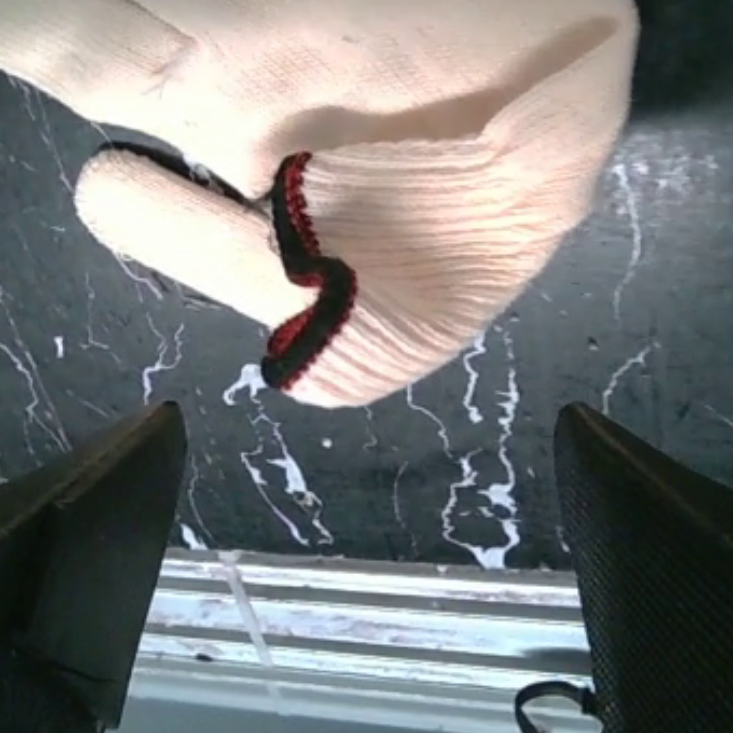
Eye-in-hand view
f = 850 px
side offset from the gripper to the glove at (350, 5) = 5 mm left
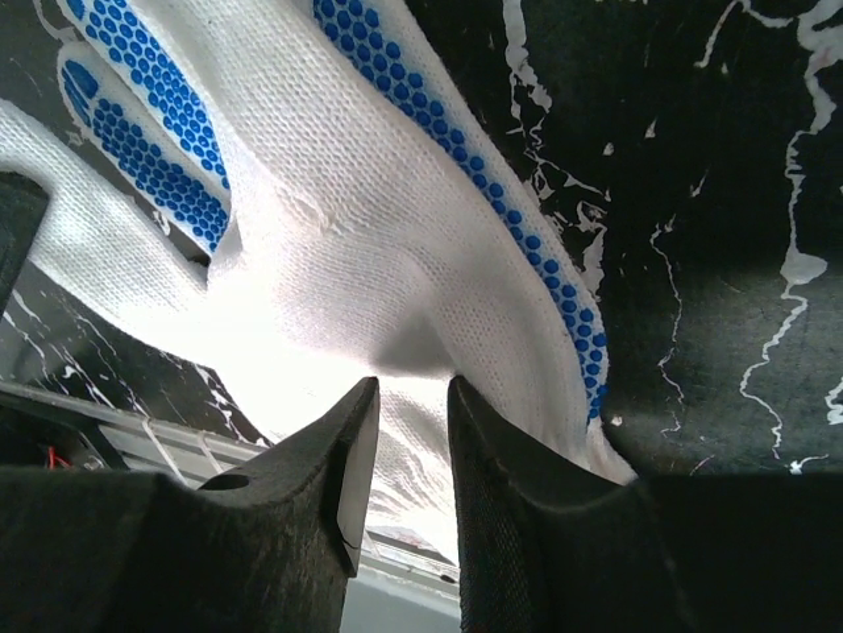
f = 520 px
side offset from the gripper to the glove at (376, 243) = 8 mm left
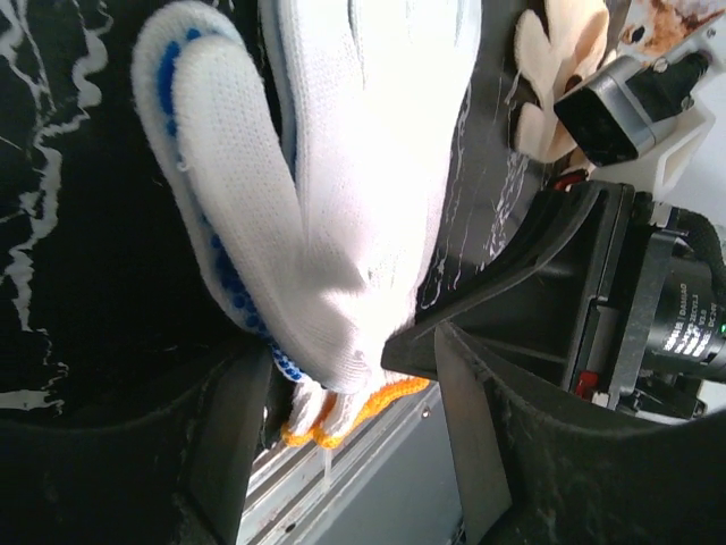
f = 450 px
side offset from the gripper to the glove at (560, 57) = 138 mm right
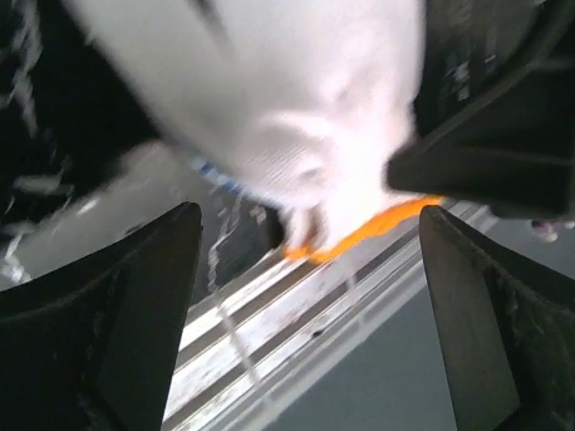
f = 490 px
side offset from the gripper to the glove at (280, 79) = 11 mm left
